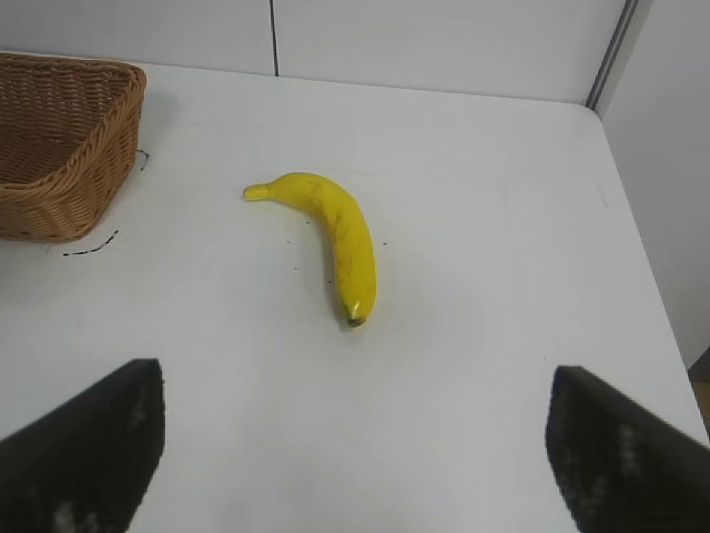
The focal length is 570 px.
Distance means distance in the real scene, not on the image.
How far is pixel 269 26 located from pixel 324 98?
4.07 inches

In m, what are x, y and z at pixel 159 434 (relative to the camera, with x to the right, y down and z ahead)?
(-0.041, 0.037, 0.118)

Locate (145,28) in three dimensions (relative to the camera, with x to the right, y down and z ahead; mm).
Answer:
(-256, -272, 692)

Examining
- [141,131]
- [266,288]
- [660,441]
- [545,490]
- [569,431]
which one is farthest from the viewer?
[141,131]

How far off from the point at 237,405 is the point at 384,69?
18.00 inches

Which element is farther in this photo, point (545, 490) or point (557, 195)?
point (557, 195)

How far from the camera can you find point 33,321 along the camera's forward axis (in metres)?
0.45

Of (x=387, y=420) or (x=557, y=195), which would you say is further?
(x=557, y=195)

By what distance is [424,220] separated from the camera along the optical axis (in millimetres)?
534

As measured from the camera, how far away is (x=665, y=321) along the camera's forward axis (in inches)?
18.07

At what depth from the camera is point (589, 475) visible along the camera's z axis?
0.10 metres

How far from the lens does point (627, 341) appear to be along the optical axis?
0.44 metres

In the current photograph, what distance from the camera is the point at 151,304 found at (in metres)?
0.46

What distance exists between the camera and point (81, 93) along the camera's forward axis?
0.56m

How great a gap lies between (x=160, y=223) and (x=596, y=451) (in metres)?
0.48

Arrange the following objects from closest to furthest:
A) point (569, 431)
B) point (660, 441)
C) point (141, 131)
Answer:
point (660, 441) < point (569, 431) < point (141, 131)

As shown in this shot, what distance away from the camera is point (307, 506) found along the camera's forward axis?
35.2 cm

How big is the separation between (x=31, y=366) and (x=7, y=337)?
39mm

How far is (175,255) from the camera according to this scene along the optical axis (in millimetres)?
496

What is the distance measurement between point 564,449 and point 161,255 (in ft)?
1.44

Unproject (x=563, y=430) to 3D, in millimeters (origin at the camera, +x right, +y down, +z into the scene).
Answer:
(41, 35, 115)

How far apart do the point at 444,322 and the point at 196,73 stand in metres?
0.47

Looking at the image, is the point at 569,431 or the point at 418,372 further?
the point at 418,372
